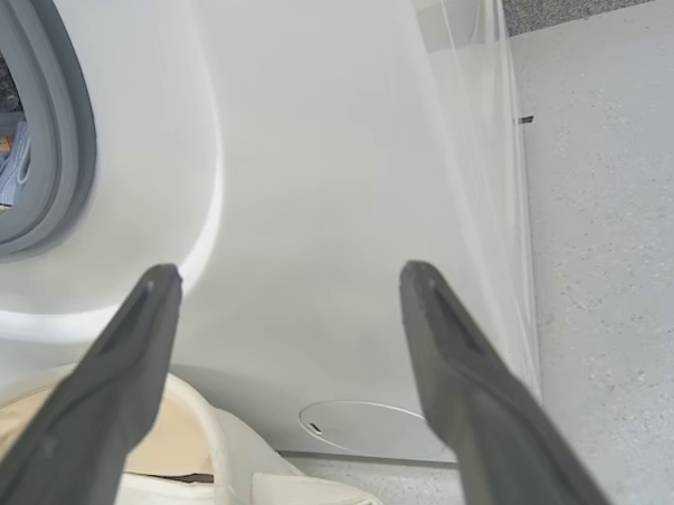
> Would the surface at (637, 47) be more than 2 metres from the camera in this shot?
Nope.
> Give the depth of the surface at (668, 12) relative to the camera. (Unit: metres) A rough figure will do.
0.74 metres.
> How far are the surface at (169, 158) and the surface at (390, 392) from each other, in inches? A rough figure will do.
8 inches.
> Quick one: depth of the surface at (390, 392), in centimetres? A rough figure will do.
36 centimetres.
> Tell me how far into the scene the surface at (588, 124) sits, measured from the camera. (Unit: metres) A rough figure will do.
0.66 metres.
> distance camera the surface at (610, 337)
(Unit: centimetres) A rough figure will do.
50 centimetres.
